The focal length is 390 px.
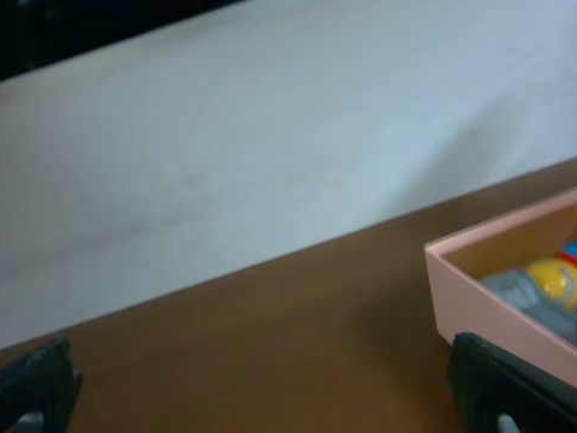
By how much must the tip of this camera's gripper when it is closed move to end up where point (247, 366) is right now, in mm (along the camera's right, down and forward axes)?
(-41, 135, 344)

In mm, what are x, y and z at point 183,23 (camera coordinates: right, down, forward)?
(-145, -265, 527)

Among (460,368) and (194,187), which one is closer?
(460,368)

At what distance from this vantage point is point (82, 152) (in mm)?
556

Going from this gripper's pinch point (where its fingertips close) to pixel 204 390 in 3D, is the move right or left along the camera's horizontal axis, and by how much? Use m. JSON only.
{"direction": "left", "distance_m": 0.085}

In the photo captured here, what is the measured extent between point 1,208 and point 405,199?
636mm

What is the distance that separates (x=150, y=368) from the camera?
480 mm

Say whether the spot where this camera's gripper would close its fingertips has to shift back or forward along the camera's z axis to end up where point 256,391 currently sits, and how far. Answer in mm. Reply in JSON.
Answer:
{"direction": "forward", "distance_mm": 306}

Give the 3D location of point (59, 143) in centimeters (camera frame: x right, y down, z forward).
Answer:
(-33.3, -10.6, 54.7)

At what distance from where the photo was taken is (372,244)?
2.000 ft

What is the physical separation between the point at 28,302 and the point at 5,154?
0.243 metres

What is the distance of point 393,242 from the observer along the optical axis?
59.9cm

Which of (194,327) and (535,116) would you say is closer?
(194,327)

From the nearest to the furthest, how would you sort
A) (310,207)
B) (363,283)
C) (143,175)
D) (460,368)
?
(460,368) < (363,283) < (143,175) < (310,207)

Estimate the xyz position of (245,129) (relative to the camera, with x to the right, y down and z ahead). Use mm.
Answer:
(-65, -131, 584)

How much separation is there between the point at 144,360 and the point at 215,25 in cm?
46.1

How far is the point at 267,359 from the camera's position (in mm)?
440

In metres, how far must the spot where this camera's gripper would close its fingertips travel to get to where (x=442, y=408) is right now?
0.299

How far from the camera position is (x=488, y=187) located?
2.229 feet

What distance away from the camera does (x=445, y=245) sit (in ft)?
1.216

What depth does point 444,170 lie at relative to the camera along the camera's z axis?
65.9 centimetres

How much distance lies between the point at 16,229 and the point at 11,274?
0.262ft

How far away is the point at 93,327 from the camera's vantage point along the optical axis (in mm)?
612

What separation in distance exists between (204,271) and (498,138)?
1.742 feet

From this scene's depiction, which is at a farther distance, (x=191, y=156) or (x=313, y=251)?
(x=313, y=251)

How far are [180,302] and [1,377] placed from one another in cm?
56.5

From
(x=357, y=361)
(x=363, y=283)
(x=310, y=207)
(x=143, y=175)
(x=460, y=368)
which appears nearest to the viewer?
(x=460, y=368)
